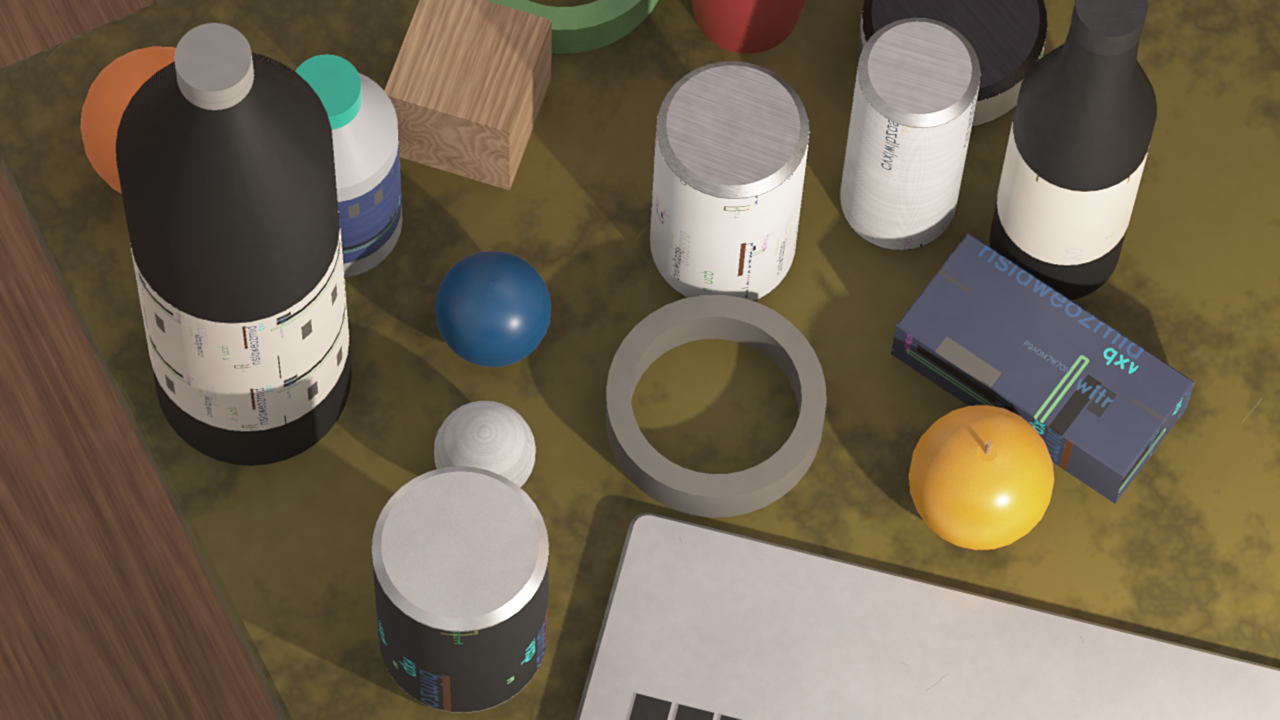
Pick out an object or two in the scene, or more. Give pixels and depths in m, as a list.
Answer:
- block (470, 87): 2.171 m
- bottle (237, 249): 1.952 m

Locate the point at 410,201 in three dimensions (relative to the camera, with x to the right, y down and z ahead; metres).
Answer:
(-0.105, -0.072, 2.213)

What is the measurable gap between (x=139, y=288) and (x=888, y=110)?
330 millimetres

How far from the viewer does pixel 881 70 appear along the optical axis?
2.10 meters

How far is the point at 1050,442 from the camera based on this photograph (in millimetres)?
2152

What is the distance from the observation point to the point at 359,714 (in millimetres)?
2114

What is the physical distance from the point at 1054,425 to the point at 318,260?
34.9cm

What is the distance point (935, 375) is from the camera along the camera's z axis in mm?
2174

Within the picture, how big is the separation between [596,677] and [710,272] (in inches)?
7.48

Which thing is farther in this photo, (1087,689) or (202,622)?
(202,622)

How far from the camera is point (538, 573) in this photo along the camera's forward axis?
2.03m

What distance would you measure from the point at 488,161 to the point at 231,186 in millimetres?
284

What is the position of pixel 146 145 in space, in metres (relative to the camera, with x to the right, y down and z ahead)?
(-0.197, -0.086, 1.937)

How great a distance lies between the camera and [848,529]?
215.4 cm

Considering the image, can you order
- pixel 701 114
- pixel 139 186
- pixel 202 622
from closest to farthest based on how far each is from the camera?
pixel 139 186 < pixel 701 114 < pixel 202 622

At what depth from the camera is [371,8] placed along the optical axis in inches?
88.68

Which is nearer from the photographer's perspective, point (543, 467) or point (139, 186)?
point (139, 186)

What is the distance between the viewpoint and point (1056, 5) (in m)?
2.26
